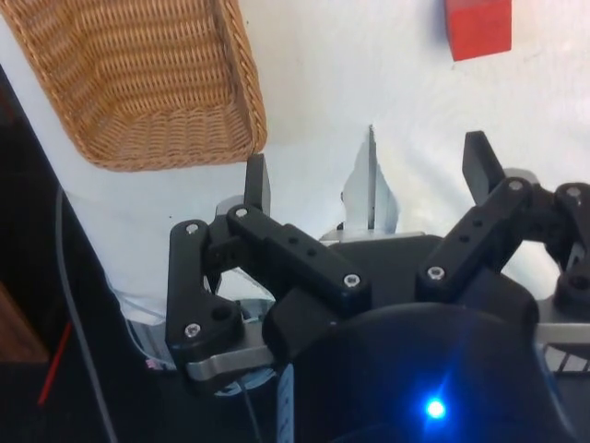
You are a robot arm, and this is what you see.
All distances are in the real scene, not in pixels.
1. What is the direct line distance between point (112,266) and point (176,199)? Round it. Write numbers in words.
Eighteen centimetres
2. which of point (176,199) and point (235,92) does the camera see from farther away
Point (176,199)
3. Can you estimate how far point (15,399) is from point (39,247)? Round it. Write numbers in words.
Thirty-one centimetres
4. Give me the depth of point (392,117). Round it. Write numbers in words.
Sixty centimetres
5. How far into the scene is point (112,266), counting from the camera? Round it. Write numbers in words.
Eighty-one centimetres
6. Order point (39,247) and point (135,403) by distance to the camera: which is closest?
Point (135,403)
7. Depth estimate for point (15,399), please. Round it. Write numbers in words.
One hundred four centimetres
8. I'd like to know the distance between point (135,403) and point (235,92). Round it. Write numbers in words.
Sixty-seven centimetres
